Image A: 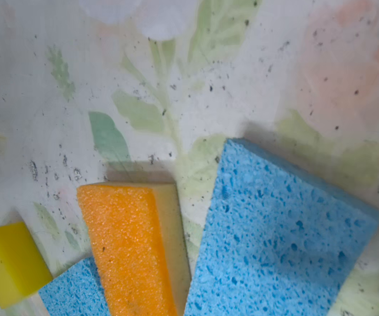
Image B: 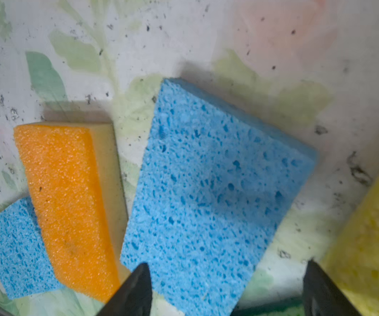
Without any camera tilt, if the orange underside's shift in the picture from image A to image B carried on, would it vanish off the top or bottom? top
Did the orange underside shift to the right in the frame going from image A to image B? no
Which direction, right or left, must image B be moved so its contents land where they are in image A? right
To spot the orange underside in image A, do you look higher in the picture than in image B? no
